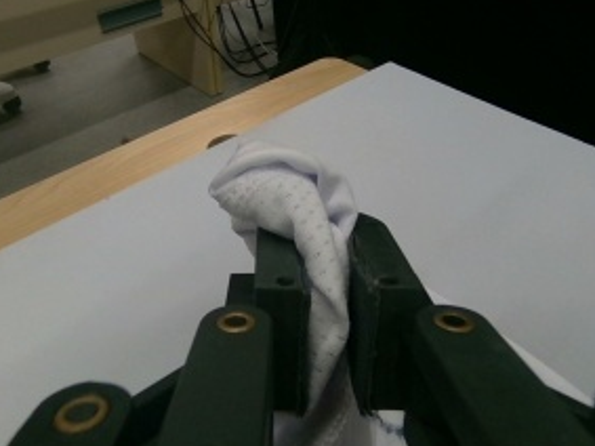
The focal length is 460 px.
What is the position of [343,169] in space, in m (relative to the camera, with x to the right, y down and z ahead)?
(0.043, -0.051, 0.436)

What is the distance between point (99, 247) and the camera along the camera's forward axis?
35.8cm

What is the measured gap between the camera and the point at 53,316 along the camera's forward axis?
311mm

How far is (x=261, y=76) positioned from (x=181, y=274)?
5.281ft

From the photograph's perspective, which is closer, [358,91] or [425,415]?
[425,415]

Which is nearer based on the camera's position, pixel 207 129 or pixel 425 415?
pixel 425 415

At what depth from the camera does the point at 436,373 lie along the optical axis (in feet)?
0.209

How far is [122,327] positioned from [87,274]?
6.1cm

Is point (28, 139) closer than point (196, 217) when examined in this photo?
No

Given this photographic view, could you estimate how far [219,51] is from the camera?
5.360ft

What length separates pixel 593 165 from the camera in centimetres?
44.7

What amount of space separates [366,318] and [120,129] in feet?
5.434

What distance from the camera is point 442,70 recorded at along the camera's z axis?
1250 mm

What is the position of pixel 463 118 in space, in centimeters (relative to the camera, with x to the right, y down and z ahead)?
(17.9, -11.3, 50.3)

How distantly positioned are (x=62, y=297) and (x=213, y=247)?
11.7 cm

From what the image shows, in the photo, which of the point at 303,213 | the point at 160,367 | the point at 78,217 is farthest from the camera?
the point at 78,217

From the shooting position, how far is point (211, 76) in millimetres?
1690

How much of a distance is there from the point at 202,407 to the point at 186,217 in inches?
13.51

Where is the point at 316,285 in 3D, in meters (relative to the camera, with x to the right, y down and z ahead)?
(0.004, 0.012, 0.089)

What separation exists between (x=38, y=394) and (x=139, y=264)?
11.3 cm

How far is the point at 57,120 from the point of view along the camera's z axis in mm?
1606

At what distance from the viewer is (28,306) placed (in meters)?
0.316

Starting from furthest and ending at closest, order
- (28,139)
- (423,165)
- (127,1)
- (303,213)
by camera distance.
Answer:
1. (28,139)
2. (127,1)
3. (423,165)
4. (303,213)
